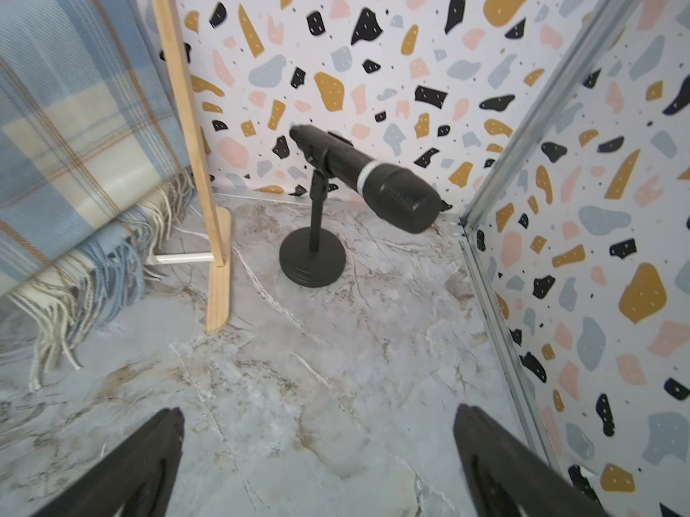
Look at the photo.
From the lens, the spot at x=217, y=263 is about 41.6 cm away.
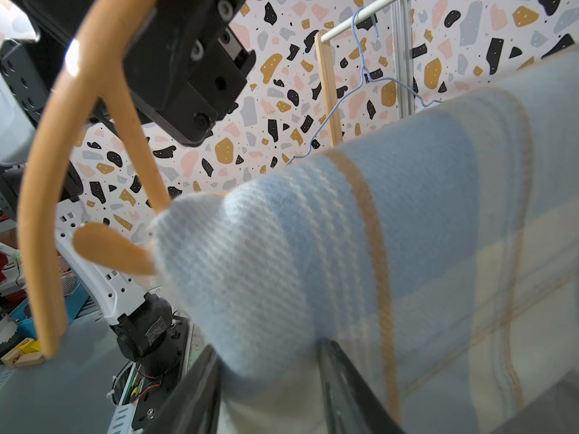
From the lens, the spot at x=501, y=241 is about 13.0 cm away.
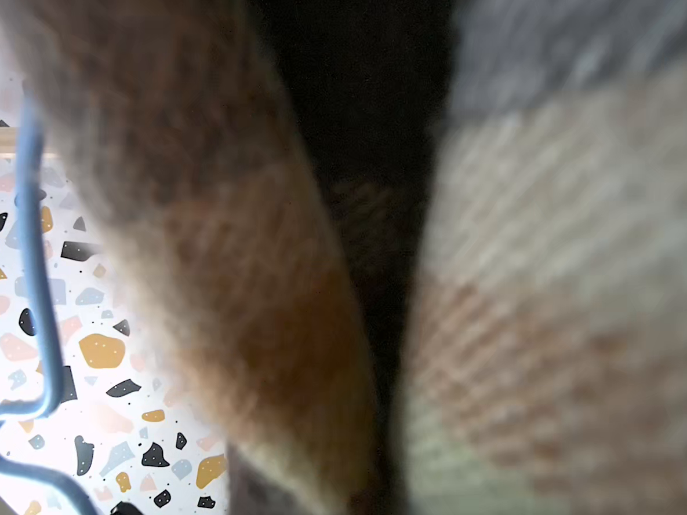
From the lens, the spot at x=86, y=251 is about 57.5 cm away.
